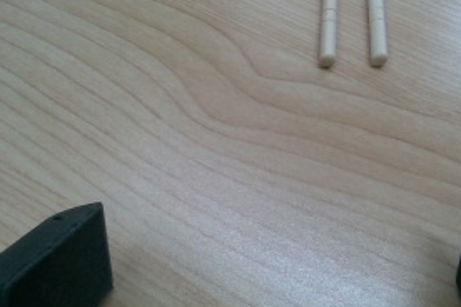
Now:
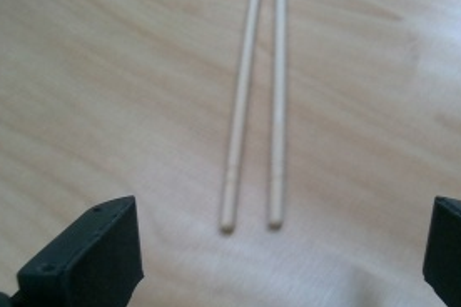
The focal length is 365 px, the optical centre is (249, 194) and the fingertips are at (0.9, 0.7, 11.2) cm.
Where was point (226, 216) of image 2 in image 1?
[326, 50]
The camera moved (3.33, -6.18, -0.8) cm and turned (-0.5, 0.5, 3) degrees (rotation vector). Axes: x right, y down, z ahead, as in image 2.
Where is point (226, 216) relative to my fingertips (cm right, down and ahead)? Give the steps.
In image 1: (326, 50)
Lens distortion: small
Corrected for the turn = (326, 50) rotated by (0.5, -0.5, -3) degrees = (315, 43)
Disparity in y = 43 - 216 = -173 px
Pixels from centre = 43 - 194 = -151 px
Depth = (focal length · move down - pixels from centre · move ahead) / disparity = (365 · (-6.18) - (-151) · (-0.8)) / (-173) = (-2255.7 - 120.8) / (-173) = -2376.5 / (-173) = 13.7 cm
Right of the camera = (x - centre x) · depth / focal length = (226 - 249) · 13.7 / 365 = -0.9 cm
Down from the camera = (y - centre y) · depth / focal length = (216 - 194) · 13.7 / 365 = 0.8 cm
Offset = (right, down, depth) - fingertips = (-0.9, 0.8, 13.7) - (0.9, 0.7, 11.2) = (-1.8, 0.1, 2.5) cm
Between the fingers? no
